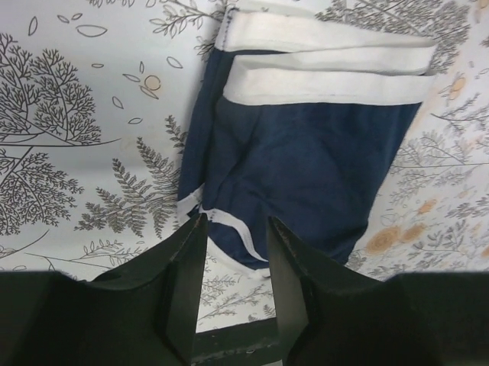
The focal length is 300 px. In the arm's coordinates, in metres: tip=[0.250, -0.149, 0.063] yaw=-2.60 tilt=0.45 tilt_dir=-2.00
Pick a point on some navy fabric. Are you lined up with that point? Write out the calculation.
Navy fabric: at (308, 164)
Spot straight below the gripper: (215, 185)
Offset right in the image ≈ 0.061 m
Offset up in the image ≈ 0.002 m
Image right, in the arm's axes = (cos(yaw), sin(yaw)) = (cos(-2.60), sin(-2.60)) = (-0.857, -0.516)
Image up, in the arm's axes = (-sin(yaw), cos(yaw)) = (0.516, -0.857)
Move = offset right × image right + offset up × image up = 0.061 × (-0.857, -0.516) + 0.002 × (0.516, -0.857) = (-0.051, -0.033) m
New position = tip + move = (0.250, -0.149) + (-0.051, -0.033) = (0.199, -0.182) m
Distance to move = √((-0.051)² + (-0.033)²) = 0.061 m
Lined up (within 0.02 m)? 0.061 ≥ 0.02, so no
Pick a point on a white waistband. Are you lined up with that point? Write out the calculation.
White waistband: at (296, 32)
Spot straight below the gripper: (215, 185)
Offset right in the image ≈ 0.049 m
Offset up in the image ≈ 0.076 m
Image right, in the arm's axes = (cos(yaw), sin(yaw)) = (cos(-2.60), sin(-2.60)) = (-0.857, -0.516)
Image up, in the arm's axes = (-sin(yaw), cos(yaw)) = (0.516, -0.857)
Move = offset right × image right + offset up × image up = 0.049 × (-0.857, -0.516) + 0.076 × (0.516, -0.857) = (-0.003, -0.090) m
New position = tip + move = (0.250, -0.149) + (-0.003, -0.090) = (0.247, -0.239) m
Distance to move = √((-0.003)² + (-0.090)²) = 0.090 m
Lined up (within 0.02 m)? 0.090 ≥ 0.02, so no
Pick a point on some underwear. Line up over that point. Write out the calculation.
Underwear: at (308, 104)
Spot straight below the gripper: (215, 185)
Offset right in the image ≈ 0.054 m
Offset up in the image ≈ 0.042 m
Image right, in the arm's axes = (cos(yaw), sin(yaw)) = (cos(-2.60), sin(-2.60)) = (-0.857, -0.516)
Image up, in the arm's axes = (-sin(yaw), cos(yaw)) = (0.516, -0.857)
Move = offset right × image right + offset up × image up = 0.054 × (-0.857, -0.516) + 0.042 × (0.516, -0.857) = (-0.025, -0.064) m
New position = tip + move = (0.250, -0.149) + (-0.025, -0.064) = (0.225, -0.213) m
Distance to move = √((-0.025)² + (-0.064)²) = 0.069 m
Lined up before moving (within 0.02 m)? 0.069 ≥ 0.02, so no
